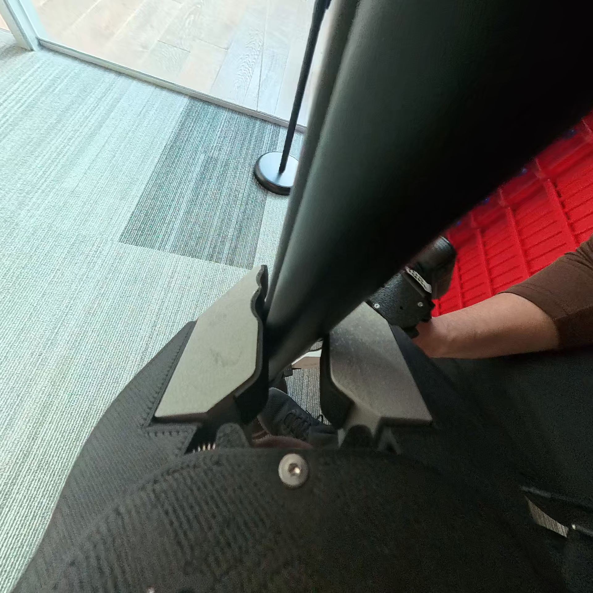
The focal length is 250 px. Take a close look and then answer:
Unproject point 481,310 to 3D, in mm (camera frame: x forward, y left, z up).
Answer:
(317, -235, -18)

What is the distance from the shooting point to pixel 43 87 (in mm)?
1018

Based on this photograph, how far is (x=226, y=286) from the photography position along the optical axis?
0.89 meters

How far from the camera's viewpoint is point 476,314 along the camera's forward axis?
12.37 inches

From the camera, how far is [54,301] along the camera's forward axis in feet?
2.40

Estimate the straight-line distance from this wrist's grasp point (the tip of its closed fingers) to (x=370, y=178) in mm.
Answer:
114

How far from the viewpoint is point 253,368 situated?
7.6 centimetres

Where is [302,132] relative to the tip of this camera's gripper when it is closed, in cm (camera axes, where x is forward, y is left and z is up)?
(117.3, -3.1, 86.0)

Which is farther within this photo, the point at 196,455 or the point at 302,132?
the point at 302,132

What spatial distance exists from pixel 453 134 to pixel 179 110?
59.99 inches

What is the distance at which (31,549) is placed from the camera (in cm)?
53.5

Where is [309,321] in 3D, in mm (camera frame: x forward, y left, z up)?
(75, -4, -8)

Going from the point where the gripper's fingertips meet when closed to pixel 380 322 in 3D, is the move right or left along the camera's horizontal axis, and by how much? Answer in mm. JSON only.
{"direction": "right", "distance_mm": 32}

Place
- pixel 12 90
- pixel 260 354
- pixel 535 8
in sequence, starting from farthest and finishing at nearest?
pixel 12 90
pixel 260 354
pixel 535 8

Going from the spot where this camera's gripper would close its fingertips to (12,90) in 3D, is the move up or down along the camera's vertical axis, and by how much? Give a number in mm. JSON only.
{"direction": "up", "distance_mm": 792}

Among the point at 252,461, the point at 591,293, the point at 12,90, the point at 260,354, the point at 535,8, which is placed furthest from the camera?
the point at 12,90

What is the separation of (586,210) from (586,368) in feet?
1.46

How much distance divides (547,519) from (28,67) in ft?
6.57

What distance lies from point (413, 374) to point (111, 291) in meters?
0.94

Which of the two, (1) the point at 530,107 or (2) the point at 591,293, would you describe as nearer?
(1) the point at 530,107

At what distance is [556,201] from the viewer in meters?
0.56

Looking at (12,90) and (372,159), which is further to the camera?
(12,90)

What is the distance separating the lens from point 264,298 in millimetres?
115

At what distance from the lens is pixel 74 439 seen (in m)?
0.62

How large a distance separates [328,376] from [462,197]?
56 mm

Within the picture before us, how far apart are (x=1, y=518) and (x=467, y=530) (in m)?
0.95

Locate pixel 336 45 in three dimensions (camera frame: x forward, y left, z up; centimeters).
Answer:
(3.6, -0.6, 3.6)
